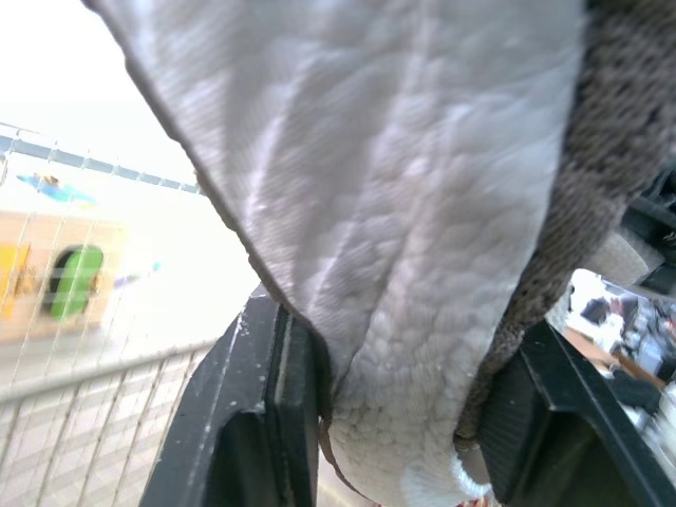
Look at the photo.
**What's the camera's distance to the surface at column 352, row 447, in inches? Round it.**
3 inches.

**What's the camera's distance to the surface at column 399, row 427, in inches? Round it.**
3 inches.

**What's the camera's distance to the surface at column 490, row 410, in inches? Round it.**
3 inches.

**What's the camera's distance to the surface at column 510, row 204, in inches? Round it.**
2 inches.

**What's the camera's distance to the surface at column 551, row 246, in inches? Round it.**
2 inches.

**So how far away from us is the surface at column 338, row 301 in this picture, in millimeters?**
63 millimeters.

